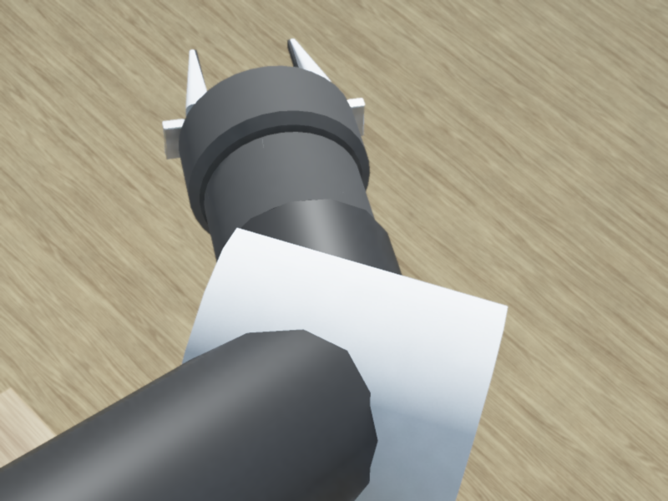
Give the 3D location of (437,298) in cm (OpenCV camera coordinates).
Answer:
(3.9, 1.8, 58.6)

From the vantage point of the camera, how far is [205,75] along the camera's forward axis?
2.451 meters

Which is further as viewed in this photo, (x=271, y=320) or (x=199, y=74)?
(x=199, y=74)

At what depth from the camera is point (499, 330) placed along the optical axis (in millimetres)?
574

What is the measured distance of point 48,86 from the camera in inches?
94.00

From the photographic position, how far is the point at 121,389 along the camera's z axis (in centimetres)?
203.4

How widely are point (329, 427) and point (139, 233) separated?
1708 millimetres

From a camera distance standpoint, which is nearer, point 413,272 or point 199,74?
point 199,74

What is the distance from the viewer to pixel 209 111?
2.250 feet

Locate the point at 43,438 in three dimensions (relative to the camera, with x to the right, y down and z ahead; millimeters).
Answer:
(-189, 123, 1008)

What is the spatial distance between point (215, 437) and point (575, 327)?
5.769 feet

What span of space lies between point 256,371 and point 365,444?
5.1cm

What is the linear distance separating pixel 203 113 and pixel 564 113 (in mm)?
1874

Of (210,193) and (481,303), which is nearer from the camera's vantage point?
(481,303)

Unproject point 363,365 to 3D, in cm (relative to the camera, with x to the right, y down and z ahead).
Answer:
(1.1, 4.2, 56.0)

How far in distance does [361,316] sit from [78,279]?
5.309ft

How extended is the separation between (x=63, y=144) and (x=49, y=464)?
6.207 ft

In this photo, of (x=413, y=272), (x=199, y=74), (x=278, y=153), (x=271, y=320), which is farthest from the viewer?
(x=413, y=272)

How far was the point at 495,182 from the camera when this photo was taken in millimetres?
2379

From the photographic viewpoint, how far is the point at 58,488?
44.8cm

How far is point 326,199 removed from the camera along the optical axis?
2.096 ft

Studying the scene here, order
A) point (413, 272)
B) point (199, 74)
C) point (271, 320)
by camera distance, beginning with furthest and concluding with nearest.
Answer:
point (413, 272)
point (199, 74)
point (271, 320)

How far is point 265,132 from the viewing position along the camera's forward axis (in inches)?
26.35
